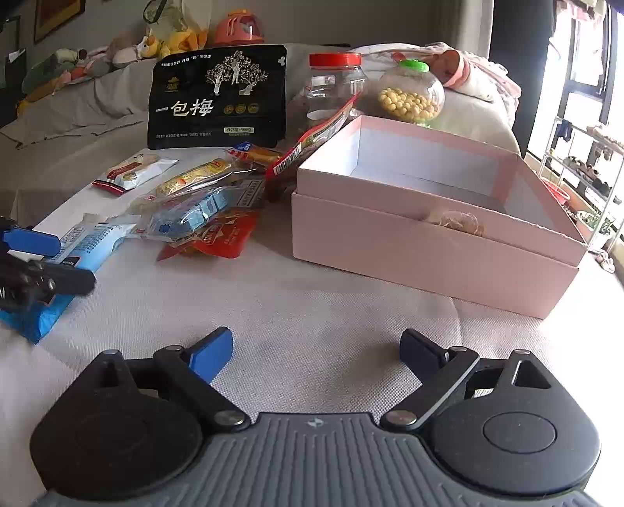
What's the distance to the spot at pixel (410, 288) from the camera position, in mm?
Depth: 190 mm.

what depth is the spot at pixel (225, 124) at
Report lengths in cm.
It's about 38.5 cm away.

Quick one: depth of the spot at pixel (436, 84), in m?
It's 0.281 m away.

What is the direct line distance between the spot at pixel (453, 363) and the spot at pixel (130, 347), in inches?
approx 6.6 in

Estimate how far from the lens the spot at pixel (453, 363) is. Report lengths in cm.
Around 7.9 cm.

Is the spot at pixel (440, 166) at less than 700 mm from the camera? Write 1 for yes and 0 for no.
1

